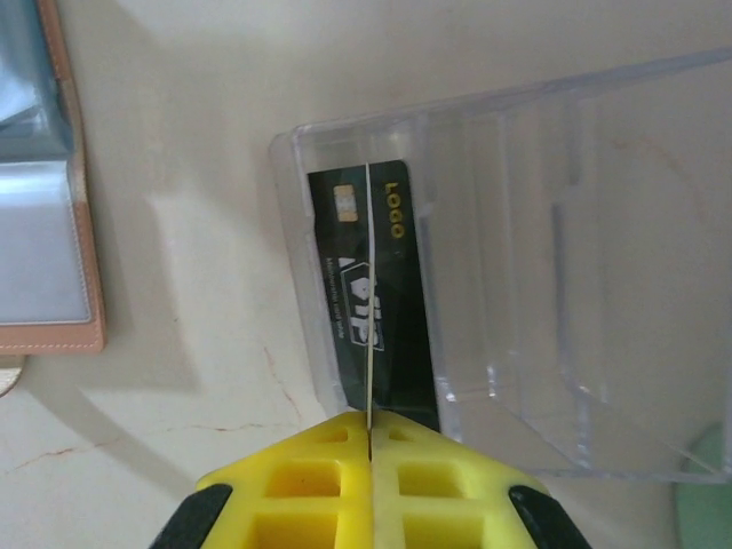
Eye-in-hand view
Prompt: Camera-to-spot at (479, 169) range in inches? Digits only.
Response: 6.1

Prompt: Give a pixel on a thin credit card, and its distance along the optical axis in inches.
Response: (363, 286), 4.3 inches

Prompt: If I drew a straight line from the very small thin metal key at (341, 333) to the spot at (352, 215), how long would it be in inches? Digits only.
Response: no very small thin metal key in this image

